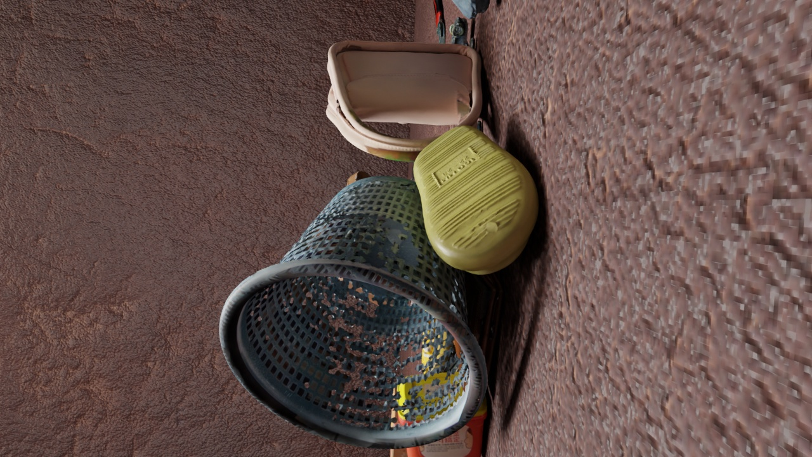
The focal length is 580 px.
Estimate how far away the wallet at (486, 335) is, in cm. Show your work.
Edge pixels: (490, 274), (490, 392)
Actual size ~ 11.9 cm
Size in the image = 392 - 274 = 118 px
Distance from the camera = focal length * actual size / size in the image = 580 * 11.9 / 118 = 58.5 cm
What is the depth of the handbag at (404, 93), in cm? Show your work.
Edge pixels: (327, 98), (482, 98)
Actual size ~ 18.0 cm
Size in the image = 482 - 327 = 155 px
Distance from the camera = focal length * actual size / size in the image = 580 * 18.0 / 155 = 67.4 cm
